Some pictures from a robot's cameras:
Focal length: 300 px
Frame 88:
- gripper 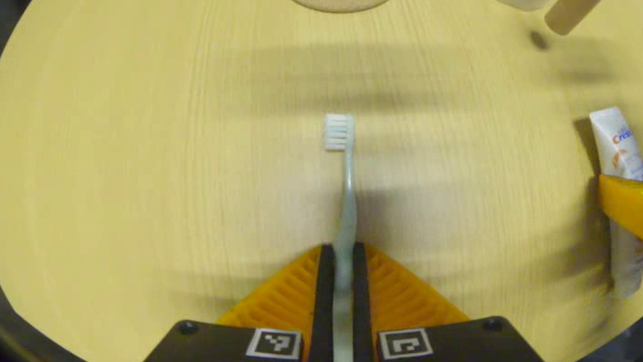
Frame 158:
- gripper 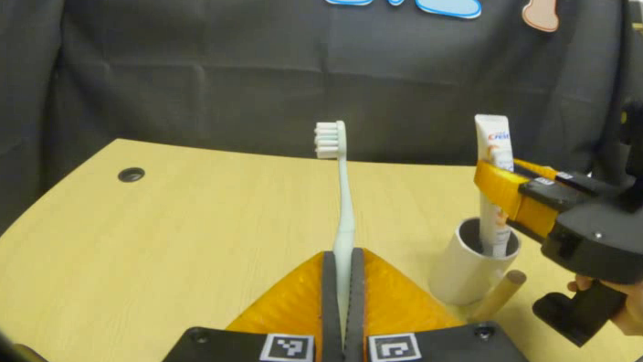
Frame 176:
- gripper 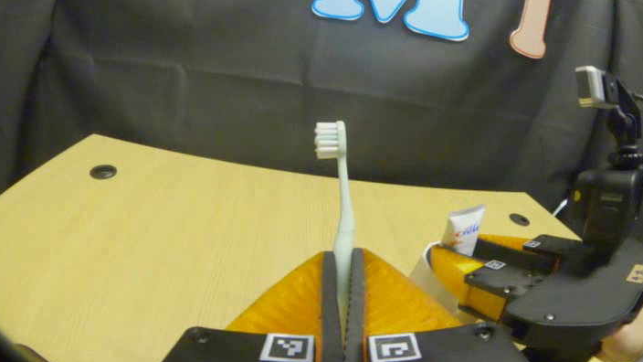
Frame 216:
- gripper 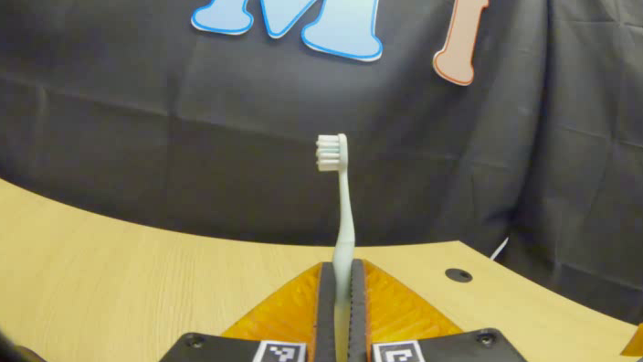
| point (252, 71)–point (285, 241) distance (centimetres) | 42.6 |
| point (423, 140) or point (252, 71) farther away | point (423, 140) |
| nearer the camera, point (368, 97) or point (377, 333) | point (377, 333) |
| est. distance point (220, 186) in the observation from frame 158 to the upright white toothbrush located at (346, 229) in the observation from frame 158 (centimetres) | 41.5 |
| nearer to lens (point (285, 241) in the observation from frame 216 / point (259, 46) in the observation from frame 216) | point (259, 46) in the observation from frame 216 |
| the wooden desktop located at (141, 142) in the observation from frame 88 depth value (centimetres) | 17.9 |
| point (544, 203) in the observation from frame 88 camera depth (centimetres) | 15.8 |
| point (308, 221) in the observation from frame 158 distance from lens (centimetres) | 46.1 |
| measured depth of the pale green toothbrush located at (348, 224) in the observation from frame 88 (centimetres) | 16.2 |
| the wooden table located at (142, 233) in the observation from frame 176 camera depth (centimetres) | 37.1 |
